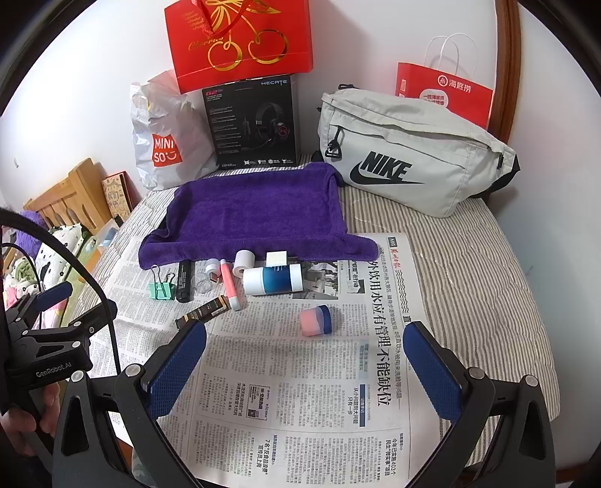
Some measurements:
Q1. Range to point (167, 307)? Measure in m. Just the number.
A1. 0.295

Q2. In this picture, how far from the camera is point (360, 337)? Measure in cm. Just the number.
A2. 25.3

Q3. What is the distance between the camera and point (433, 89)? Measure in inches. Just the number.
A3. 13.5

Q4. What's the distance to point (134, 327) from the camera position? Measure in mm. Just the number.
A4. 263

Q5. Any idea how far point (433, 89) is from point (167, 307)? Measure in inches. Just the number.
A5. 25.6

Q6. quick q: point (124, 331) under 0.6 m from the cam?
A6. Yep.

